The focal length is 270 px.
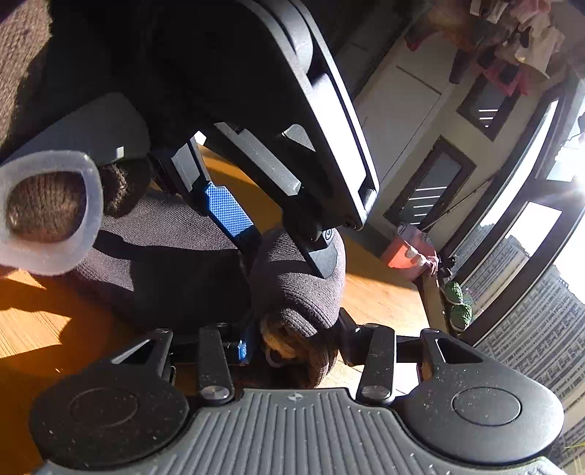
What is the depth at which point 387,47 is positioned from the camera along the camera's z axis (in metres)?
1.971

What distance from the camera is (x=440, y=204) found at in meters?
2.270

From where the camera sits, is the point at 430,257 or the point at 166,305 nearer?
the point at 166,305

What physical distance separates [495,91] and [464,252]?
1.616 meters

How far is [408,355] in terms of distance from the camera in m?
0.088

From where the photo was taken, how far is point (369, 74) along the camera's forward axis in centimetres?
215.2

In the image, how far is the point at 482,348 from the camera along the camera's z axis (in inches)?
40.24

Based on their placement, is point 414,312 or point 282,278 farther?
point 414,312

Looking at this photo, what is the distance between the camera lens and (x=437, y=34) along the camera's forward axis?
1.650 meters

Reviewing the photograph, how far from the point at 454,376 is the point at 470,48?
2.046 m

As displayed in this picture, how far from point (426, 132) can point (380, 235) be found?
1.089 metres

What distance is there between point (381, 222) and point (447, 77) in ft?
5.189

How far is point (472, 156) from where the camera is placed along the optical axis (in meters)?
2.029

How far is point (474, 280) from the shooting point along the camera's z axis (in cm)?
155.9

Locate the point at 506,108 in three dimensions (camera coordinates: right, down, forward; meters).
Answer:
(1.984, -1.322, 1.738)

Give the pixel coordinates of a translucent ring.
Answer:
(48, 212)

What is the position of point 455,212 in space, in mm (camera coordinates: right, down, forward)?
(1474, -341, 2217)

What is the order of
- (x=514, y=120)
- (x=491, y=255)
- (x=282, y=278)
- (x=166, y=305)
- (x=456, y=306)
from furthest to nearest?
(x=514, y=120) > (x=491, y=255) > (x=456, y=306) > (x=166, y=305) > (x=282, y=278)
